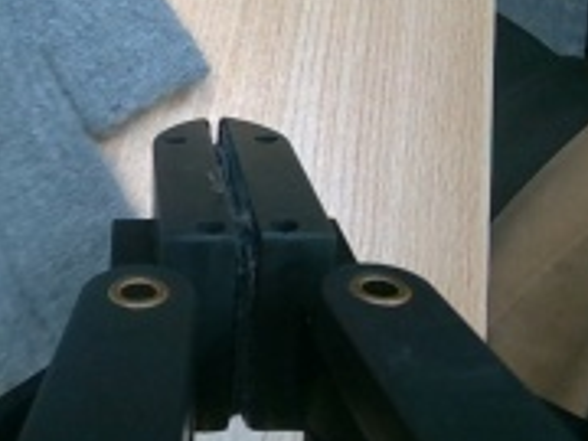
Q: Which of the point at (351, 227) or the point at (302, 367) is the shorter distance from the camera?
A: the point at (302, 367)
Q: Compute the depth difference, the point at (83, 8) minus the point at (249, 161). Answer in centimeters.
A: ~4.2 cm
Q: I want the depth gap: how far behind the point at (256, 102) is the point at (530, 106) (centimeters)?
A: ~12.3 cm
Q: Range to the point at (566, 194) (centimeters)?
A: ~24.1 cm
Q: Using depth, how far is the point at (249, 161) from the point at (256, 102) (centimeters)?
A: ~5.4 cm
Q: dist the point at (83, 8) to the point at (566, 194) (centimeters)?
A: ~16.6 cm
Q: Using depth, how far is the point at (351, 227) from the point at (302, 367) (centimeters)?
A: ~6.7 cm
